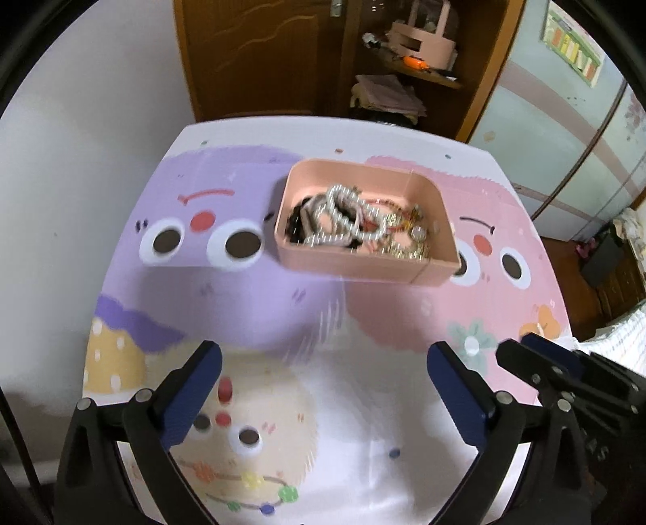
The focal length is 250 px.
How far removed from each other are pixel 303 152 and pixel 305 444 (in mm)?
367

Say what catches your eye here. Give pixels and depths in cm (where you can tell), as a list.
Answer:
- pearl bracelet (343, 218)
- pink tray (363, 267): 22.9 cm
- tabletop (404, 477): 15.9 cm

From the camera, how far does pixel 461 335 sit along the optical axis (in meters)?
0.228

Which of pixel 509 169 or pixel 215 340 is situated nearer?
pixel 215 340

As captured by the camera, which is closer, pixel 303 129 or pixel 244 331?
pixel 244 331

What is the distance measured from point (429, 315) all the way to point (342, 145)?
0.942ft

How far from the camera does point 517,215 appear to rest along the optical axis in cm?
33.4

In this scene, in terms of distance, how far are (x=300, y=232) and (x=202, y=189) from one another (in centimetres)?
16.4

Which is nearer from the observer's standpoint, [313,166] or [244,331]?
[244,331]

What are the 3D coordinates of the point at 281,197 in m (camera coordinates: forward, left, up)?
(0.296, 0.050, 0.094)

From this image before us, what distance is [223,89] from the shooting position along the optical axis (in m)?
1.041

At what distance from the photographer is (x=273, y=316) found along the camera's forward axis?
0.740 ft

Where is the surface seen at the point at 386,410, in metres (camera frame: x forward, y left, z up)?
(0.191, -0.058, -0.120)

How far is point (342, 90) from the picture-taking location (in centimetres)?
109.0

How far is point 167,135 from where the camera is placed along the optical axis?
36.73 inches

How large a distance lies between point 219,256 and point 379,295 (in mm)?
173

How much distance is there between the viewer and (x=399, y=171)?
271 mm

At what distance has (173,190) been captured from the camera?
296 mm
